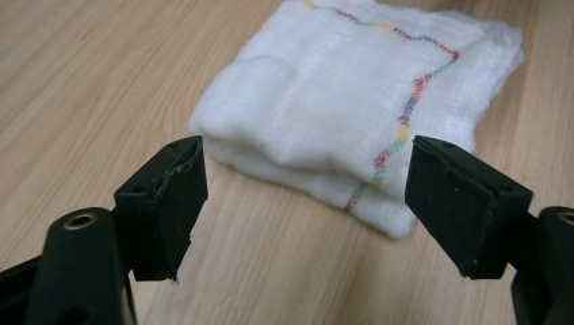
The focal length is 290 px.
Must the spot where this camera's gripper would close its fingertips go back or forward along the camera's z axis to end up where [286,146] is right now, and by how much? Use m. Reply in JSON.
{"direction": "forward", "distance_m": 0.033}

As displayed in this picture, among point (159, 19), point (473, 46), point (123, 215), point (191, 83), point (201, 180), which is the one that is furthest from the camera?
point (159, 19)

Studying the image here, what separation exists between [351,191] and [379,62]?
2.87 inches

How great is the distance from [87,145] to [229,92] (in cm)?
12.2

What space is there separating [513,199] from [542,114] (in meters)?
0.131

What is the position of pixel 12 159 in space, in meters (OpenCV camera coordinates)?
(-0.197, -0.003, 0.209)

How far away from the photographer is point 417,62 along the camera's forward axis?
16.1 centimetres

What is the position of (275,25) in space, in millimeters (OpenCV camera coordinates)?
(-7, -82, 174)

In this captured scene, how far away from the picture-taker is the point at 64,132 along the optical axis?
0.213 metres

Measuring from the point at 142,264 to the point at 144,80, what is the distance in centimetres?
18.7

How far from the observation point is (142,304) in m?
0.149

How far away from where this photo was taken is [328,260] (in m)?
0.144

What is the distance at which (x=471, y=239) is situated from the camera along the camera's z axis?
74 millimetres

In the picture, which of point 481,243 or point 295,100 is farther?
point 295,100

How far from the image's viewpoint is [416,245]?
0.140 m

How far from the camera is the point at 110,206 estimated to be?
178mm

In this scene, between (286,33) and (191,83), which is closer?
(286,33)

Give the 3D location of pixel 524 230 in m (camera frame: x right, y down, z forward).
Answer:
(0.056, 0.016, 0.069)

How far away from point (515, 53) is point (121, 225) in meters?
0.201

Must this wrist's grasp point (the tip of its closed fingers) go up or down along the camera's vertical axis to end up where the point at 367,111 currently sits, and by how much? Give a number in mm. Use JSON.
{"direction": "up", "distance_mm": 27}

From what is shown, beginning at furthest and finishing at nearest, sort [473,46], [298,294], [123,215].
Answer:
[473,46] → [298,294] → [123,215]

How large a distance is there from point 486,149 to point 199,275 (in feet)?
0.539

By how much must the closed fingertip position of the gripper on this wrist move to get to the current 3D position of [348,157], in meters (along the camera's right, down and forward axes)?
(0.019, -0.004, 0.025)

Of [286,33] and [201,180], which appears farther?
[286,33]

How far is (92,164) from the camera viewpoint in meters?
0.195

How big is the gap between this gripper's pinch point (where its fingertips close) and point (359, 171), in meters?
0.033

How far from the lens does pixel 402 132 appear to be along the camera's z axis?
5.55 inches
